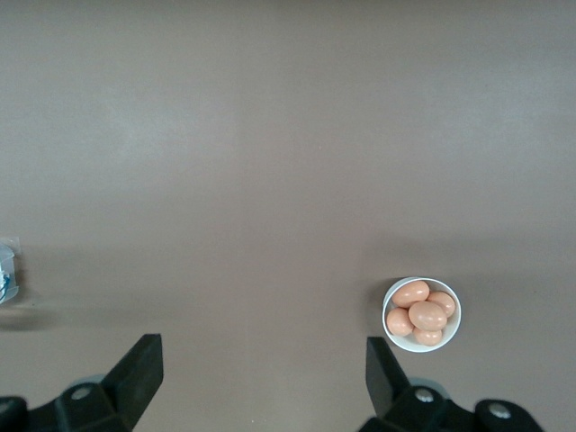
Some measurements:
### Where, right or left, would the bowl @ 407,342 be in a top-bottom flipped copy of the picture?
right

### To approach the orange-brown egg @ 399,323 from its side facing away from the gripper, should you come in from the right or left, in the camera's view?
right

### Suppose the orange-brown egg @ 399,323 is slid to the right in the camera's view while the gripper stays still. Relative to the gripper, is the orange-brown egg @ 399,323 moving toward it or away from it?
away from it

